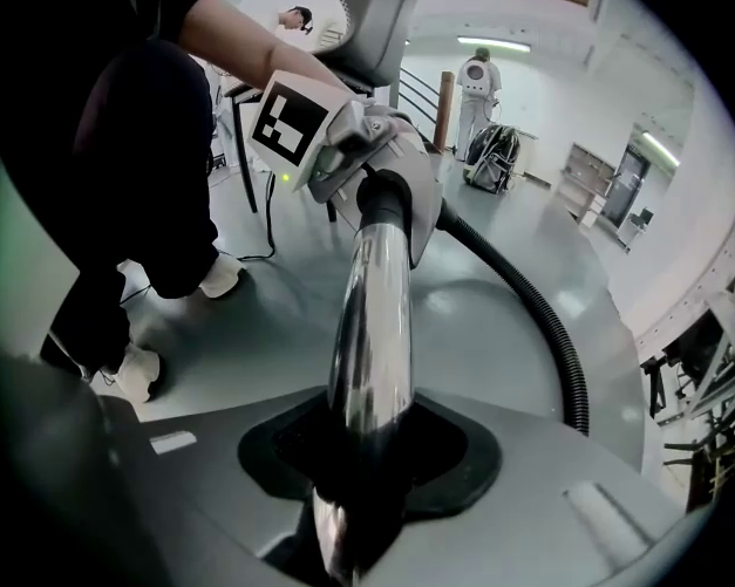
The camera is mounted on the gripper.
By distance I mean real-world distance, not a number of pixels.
Give me the direct distance from the spot at column 430, row 260 to the spot at column 319, row 281. Round it. 23 cm
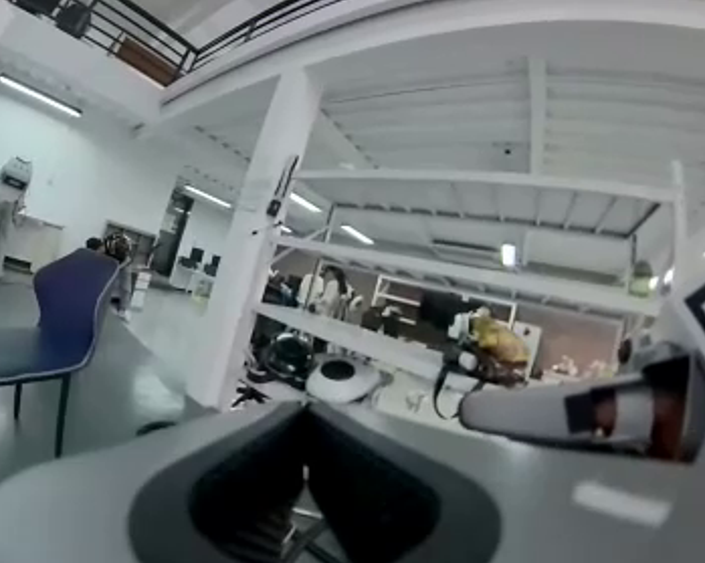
Give me the direct distance from the spot at column 158, row 208 to the spot at column 310, row 356. Round it. 437 cm
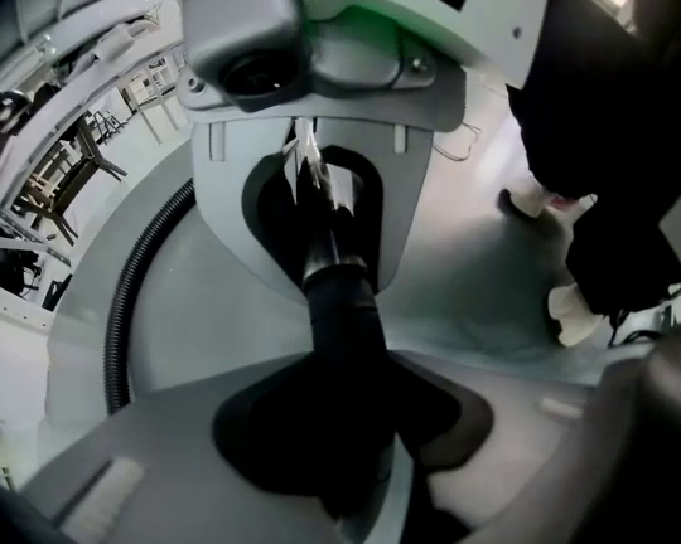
Give me the direct distance from the spot at column 192, row 193 to the spot at column 436, row 181. Round it. 46 cm
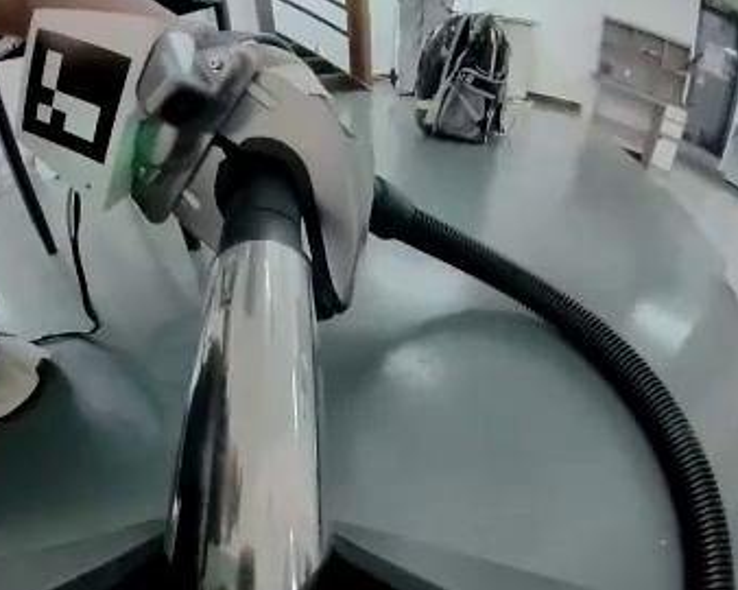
Give me the direct distance from the spot at column 151, row 258 to the spot at column 14, row 289. Round it. 30 cm
